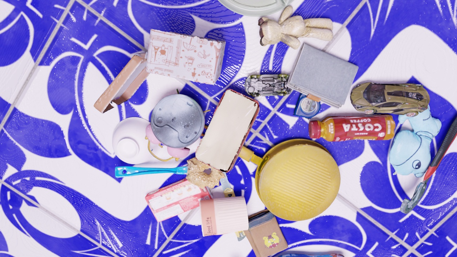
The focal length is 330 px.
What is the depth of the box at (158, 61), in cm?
65.1
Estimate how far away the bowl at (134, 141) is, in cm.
75.9
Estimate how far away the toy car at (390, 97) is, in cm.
69.6
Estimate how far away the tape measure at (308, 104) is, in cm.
73.3
